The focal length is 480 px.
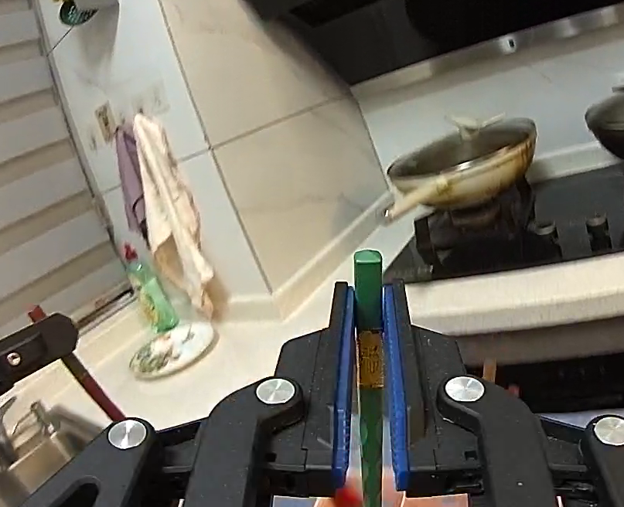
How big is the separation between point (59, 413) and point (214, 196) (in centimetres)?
58.4

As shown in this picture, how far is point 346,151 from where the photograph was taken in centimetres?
121.6

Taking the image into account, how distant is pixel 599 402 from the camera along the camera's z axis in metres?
0.676

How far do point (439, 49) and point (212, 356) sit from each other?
0.851 meters

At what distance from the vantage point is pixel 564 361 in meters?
0.674

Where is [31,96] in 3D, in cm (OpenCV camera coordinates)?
(-71.8, -35.7, 100.7)

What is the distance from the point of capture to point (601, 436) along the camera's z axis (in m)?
0.064

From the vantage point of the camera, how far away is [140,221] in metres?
0.970

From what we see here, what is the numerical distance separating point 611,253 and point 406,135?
728 mm

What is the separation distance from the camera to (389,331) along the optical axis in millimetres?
103

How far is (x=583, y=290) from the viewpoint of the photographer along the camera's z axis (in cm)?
61.0

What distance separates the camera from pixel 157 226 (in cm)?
94.2

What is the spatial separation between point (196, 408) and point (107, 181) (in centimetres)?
62.5

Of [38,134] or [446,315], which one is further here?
[38,134]

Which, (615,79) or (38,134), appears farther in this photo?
(38,134)

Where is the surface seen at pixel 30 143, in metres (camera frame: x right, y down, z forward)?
(-0.698, -0.237, 1.008)

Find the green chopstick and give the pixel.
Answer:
[370, 472]

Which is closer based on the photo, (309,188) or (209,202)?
(209,202)
